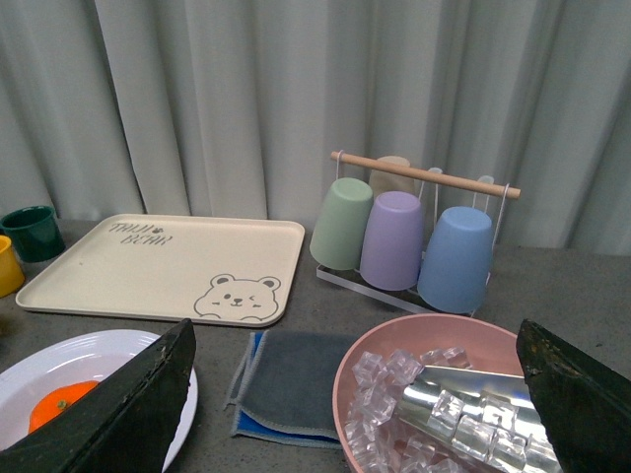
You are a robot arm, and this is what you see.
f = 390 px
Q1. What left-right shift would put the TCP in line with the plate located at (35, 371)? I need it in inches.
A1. left: 11.9

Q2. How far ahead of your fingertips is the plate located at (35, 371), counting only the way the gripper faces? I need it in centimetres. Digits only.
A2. 20.7

